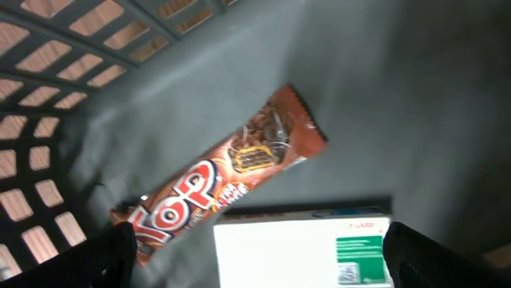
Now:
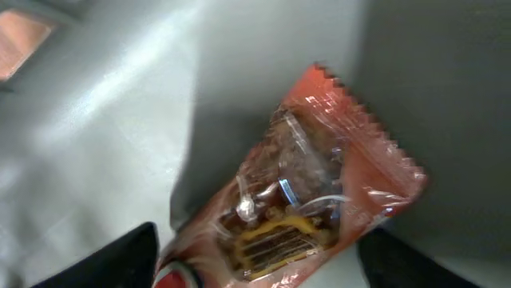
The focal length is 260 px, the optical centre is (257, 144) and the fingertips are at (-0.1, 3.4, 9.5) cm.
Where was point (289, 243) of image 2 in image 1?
[260, 158]
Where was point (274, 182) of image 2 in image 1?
[260, 130]
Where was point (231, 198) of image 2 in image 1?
[239, 134]
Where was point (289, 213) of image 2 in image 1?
[263, 144]
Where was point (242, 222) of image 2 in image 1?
[241, 145]
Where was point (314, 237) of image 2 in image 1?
[271, 157]
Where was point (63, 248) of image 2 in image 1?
[131, 156]
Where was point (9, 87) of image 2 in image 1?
[138, 65]
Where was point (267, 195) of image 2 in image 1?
[255, 135]
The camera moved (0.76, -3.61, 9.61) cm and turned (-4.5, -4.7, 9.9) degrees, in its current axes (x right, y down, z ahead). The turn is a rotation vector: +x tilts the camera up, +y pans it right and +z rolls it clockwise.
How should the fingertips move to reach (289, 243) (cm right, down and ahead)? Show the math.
Match in image 1: (260, 158)
Lens distortion: small
Corrected for the turn = (260, 158) rotated by (4.5, 4.7, -9.9) degrees = (282, 135)
Disparity in y = 135 − 243 = -108 px
Pixels from centre = 135 − 144 = -9 px
Depth = (focal length × move down − pixels from centre × move ahead) / disparity = (260 × (-3.61) − (-9) × 9.61) / (-108) = (-938.6 − (-86.49)) / (-108) = -852.11 / (-108) = 7.9 cm
Right of the camera = (x − centre x) × depth / focal length = (289 − 257) × 7.9 / 260 = 1.0 cm
Down from the camera = (y − centre y) × depth / focal length = (243 − 144) × 7.9 / 260 = 3.0 cm
From the fingertips = (right, down, depth) − fingertips = (1.0, 3.0, 7.9) − (-0.1, 3.4, 9.5) = (1.1, -0.4, -1.6) cm
Is that point where the fingertips would close? maybe
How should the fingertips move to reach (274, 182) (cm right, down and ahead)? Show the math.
Match in image 1: (260, 130)
Lens distortion: small
Corrected for the turn = (260, 130) rotated by (4.5, 4.7, -9.9) degrees = (277, 107)
Disparity in y = 107 − 182 = -75 px
Pixels from centre = 107 − 144 = -37 px
Depth = (focal length × move down − pixels from centre × move ahead) / disparity = (260 × (-3.61) − (-37) × 9.61) / (-75) = (-938.6 − (-355.57)) / (-75) = -583.03 / (-75) = 7.8 cm
Right of the camera = (x − centre x) × depth / focal length = (274 − 257) × 7.8 / 260 = 0.5 cm
Down from the camera = (y − centre y) × depth / focal length = (182 − 144) × 7.8 / 260 = 1.1 cm
From the fingertips = (right, down, depth) − fingertips = (0.5, 1.1, 7.8) − (-0.1, 3.4, 9.5) = (0.6, -2.3, -1.7) cm
Is that point where the fingertips would close? no
